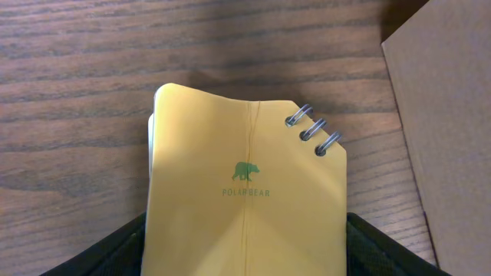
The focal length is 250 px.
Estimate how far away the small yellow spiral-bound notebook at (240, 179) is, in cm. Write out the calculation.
Actual span ≈ 6.8 cm
Edge pixels: (151, 179), (345, 181)
Apparent span = √((345 - 151)² + (181 - 179)²) = 194 px
Distance from the camera = focal length · actual span / apparent span = 250 · 6.8 / 194 = 8.8 cm
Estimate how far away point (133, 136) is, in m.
0.119
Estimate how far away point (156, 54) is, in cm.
12.5
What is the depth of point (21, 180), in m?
0.114
